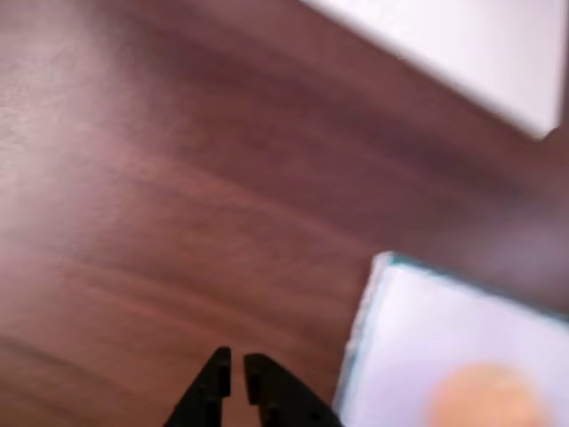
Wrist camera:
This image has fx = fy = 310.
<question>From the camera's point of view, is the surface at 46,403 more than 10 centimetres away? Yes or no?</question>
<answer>Yes</answer>
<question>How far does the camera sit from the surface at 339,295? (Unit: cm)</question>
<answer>22.4 centimetres</answer>
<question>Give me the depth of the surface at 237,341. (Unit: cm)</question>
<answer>21.2 centimetres</answer>
